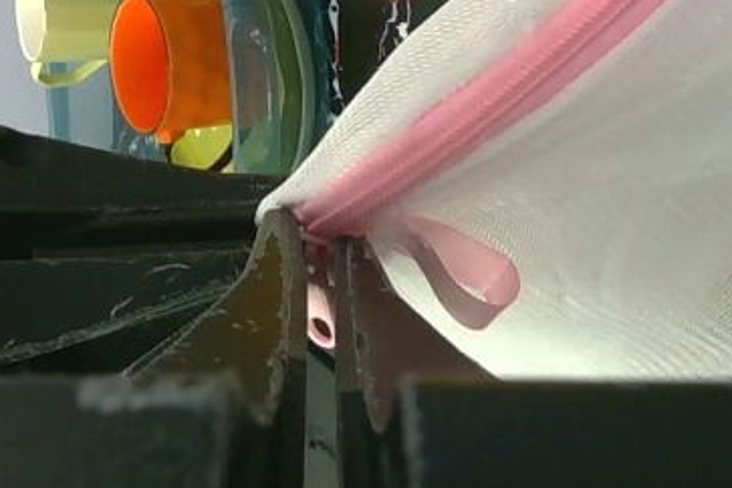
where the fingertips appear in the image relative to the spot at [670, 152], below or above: below
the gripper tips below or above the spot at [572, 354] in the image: above
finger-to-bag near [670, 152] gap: 6.8 cm
